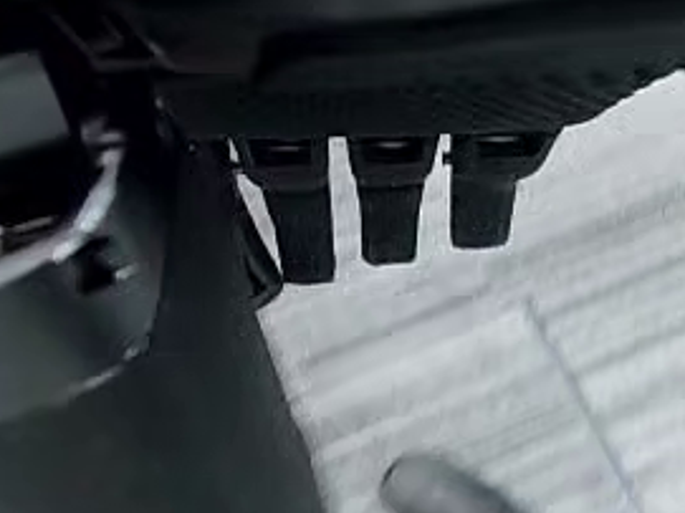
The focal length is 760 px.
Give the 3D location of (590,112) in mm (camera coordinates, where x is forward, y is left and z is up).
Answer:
(77, -24, 14)

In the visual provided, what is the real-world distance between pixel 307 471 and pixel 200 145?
0.050m

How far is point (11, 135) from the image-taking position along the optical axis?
0.064m

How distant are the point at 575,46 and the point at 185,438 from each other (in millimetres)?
53

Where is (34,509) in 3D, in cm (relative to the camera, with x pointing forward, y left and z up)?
(7.7, 3.3, -2.7)

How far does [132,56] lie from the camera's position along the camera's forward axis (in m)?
0.063

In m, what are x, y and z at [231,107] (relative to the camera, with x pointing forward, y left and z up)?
(0.072, 0.010, 0.014)

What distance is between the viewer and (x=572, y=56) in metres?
0.063

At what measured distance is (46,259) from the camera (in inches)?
2.52

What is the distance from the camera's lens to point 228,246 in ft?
0.274

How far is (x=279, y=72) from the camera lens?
65 millimetres

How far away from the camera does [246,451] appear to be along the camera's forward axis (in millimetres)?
88

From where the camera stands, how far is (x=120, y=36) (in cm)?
6.0

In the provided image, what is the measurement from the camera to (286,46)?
0.198 feet
